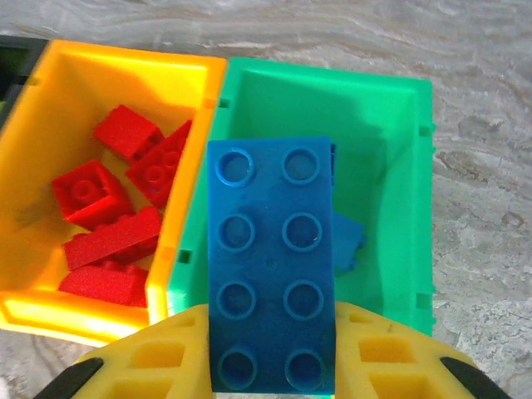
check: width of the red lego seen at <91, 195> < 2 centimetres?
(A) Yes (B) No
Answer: B
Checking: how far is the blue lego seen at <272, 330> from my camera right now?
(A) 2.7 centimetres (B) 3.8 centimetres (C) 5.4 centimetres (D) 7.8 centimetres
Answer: D
